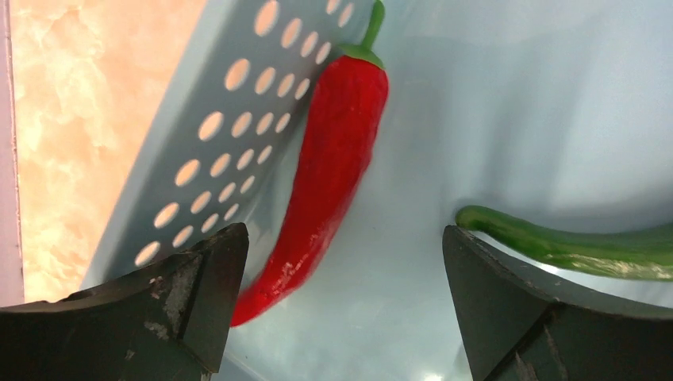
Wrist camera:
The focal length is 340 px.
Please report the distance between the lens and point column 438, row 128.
14.2 cm

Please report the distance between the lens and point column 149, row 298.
7.7 cm

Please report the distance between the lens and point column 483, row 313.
10.4 cm

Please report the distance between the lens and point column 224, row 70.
7.9 cm

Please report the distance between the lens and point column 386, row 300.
16.5 cm

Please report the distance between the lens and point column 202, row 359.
10.5 cm

